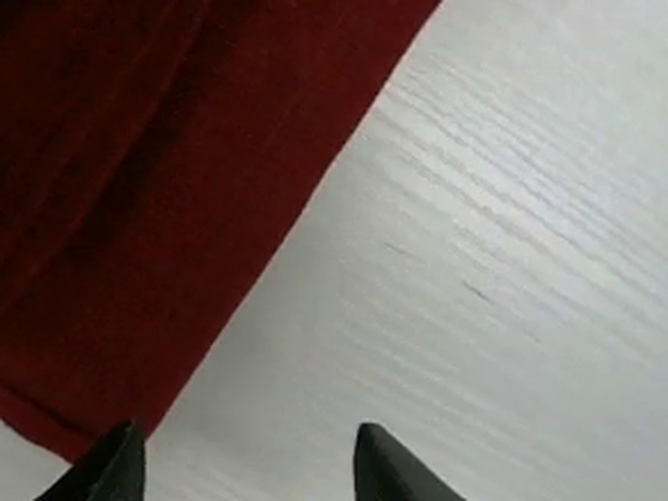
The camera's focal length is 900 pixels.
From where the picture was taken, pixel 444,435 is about 20.2 cm away.
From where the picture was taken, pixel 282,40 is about 18.0 cm away.
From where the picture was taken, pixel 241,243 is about 18.7 cm away.
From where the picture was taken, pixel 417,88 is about 19.4 cm away.
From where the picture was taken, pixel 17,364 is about 18.5 cm away.
